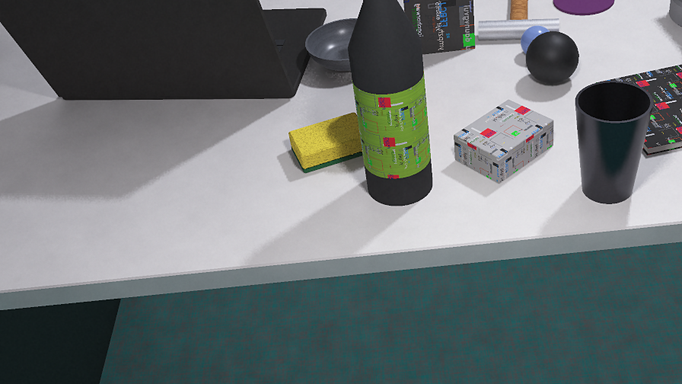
[INFO] Euclidean distance the spot at pixel (x=135, y=383) to the sponge at (x=326, y=142): 43.9 in
[INFO] the sponge at (x=326, y=142) compared to the hammer at (x=514, y=24), nearer: the sponge
[INFO] Distance (the cup at (x=611, y=140), the box at (x=503, y=140)): 5.6 in
[INFO] the box at (x=503, y=140) z-depth: 39.3 in
[INFO] camera-to-spot at pixel (x=518, y=138) distance: 39.3 in
[INFO] dist the hammer at (x=514, y=24) to the spot at pixel (x=518, y=138): 11.3 in
[INFO] measured depth of the cup at (x=611, y=140): 34.9 in
[INFO] nearer the camera, the spot at pixel (x=199, y=69) or the spot at pixel (x=16, y=381): the spot at pixel (x=199, y=69)
